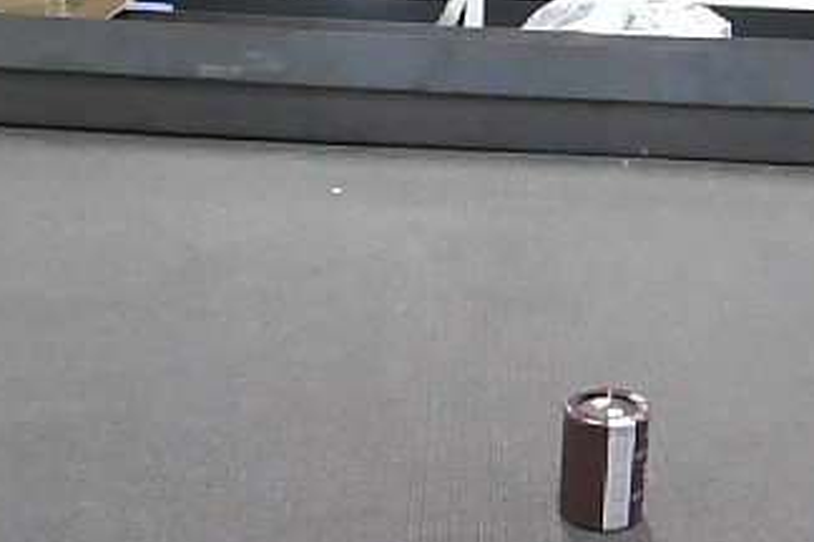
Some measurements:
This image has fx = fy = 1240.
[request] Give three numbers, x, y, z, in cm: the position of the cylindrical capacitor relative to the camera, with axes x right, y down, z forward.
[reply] [4.1, 2.7, 41.2]
